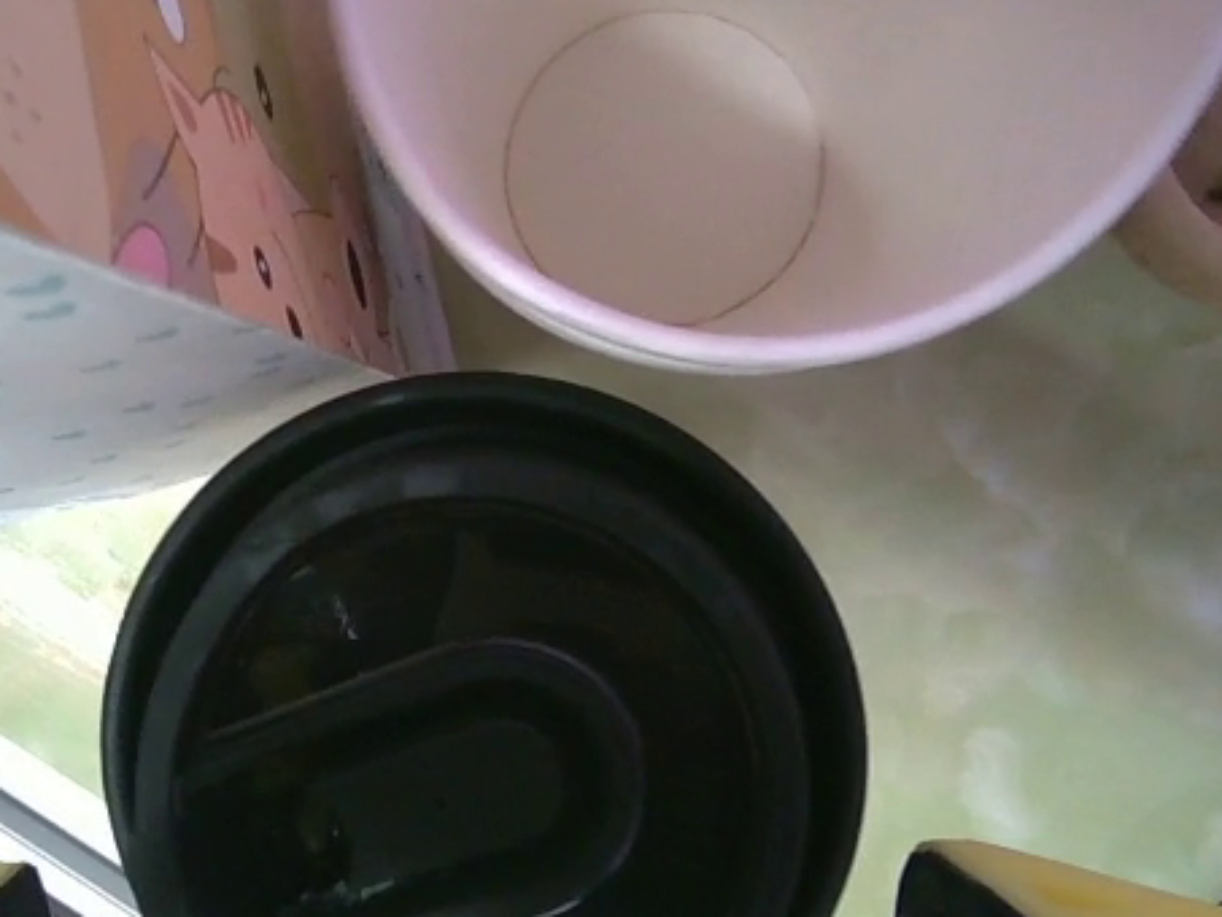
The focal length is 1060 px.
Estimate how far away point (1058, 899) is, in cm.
7.8
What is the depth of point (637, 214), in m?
0.216
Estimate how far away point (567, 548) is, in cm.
11.1
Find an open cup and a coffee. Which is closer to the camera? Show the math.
Open cup: at (802, 82), depth ≈ 20.4 cm
Coffee: at (486, 745), depth ≈ 10.8 cm
Comparison: 10.8 < 20.4
Closer to the camera: coffee
